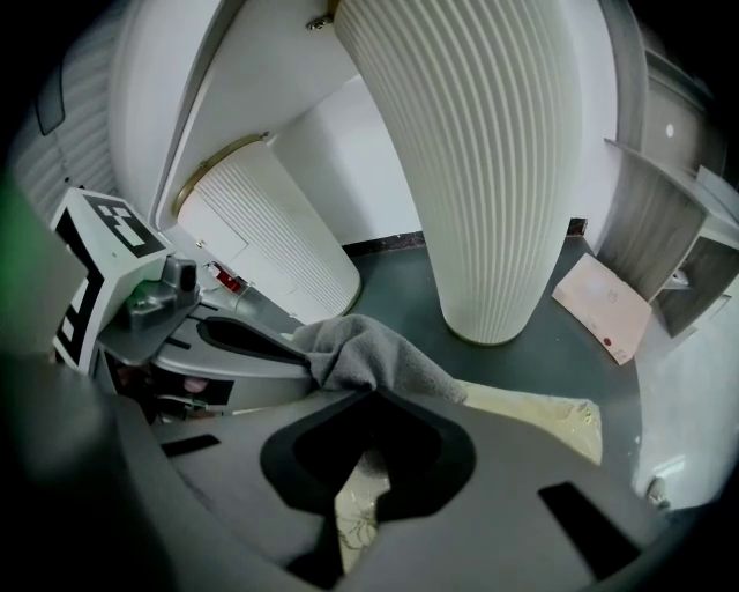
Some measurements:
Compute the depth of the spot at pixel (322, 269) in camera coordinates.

63.4 cm.

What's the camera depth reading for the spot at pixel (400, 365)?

11.4 cm.

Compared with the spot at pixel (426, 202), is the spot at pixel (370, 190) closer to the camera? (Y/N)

N.

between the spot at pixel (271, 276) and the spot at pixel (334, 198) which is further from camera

The spot at pixel (334, 198).

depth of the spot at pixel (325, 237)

63.8 cm.

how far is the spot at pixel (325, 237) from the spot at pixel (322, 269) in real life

12.8 cm.

